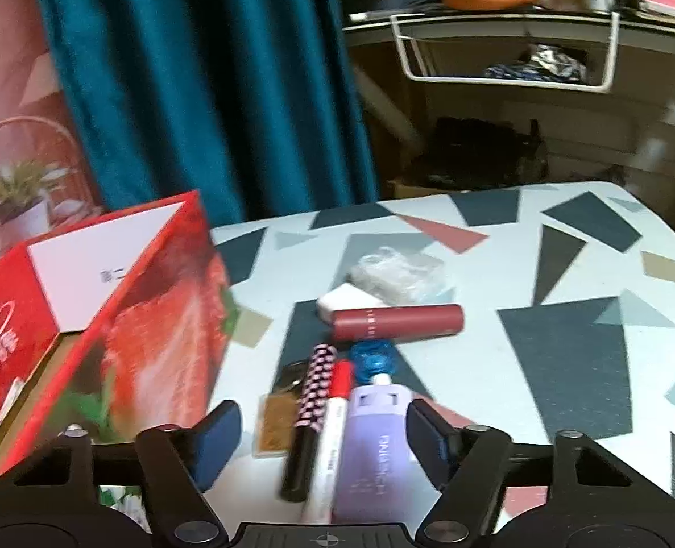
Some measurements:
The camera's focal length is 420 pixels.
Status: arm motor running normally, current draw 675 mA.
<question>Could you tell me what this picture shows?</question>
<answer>A black gripper reaches over a table with a geometric pattern, where markers, a purple bottle and other small items lie beside a red box, with a teal curtain behind.</answer>
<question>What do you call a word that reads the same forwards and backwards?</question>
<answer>A palindrome</answer>
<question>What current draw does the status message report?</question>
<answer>The reported current draw is 675 mA.</answer>
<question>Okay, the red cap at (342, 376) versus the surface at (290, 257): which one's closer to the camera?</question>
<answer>the red cap at (342, 376)</answer>
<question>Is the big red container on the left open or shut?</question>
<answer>It is open, with its white inner side showing.</answer>
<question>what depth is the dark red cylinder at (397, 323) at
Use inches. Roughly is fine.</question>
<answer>~12 in</answer>
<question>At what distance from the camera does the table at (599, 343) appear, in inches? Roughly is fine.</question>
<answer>~11 in</answer>
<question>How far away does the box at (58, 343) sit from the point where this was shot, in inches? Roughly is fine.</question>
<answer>~16 in</answer>
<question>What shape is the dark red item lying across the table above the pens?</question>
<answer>It is a long cylinder with rounded edges.</answer>
